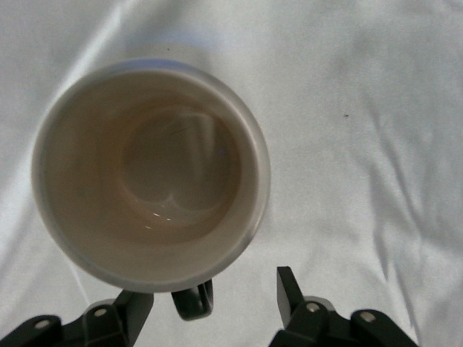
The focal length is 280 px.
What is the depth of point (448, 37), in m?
0.204
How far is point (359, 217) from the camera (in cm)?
21.1
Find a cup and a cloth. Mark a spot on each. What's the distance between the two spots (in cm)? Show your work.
Cup: at (152, 164), depth ≈ 19.0 cm
Cloth: at (349, 84), depth ≈ 20.1 cm
Offset across the image ≈ 15.1 cm
Depth offset = 20.1 − 19.0 = 1.1 cm
Straight-line distance = √(offset across the image² + depth offset²) = √(15.1² + 1.1²) = 15.1 cm
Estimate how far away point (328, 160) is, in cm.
20.5
